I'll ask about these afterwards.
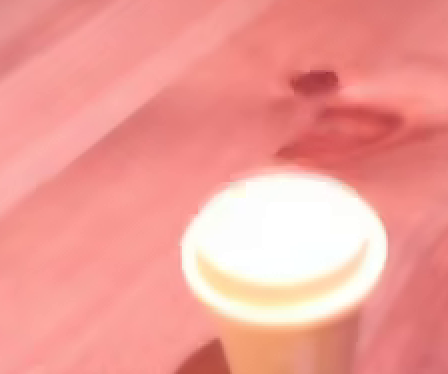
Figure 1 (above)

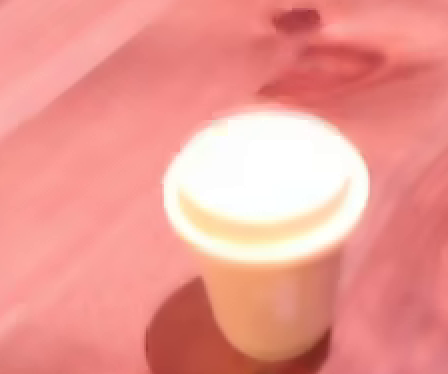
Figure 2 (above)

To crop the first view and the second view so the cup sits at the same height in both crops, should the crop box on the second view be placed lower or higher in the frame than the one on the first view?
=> higher
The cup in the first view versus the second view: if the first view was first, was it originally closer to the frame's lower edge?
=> yes
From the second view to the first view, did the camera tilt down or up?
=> up
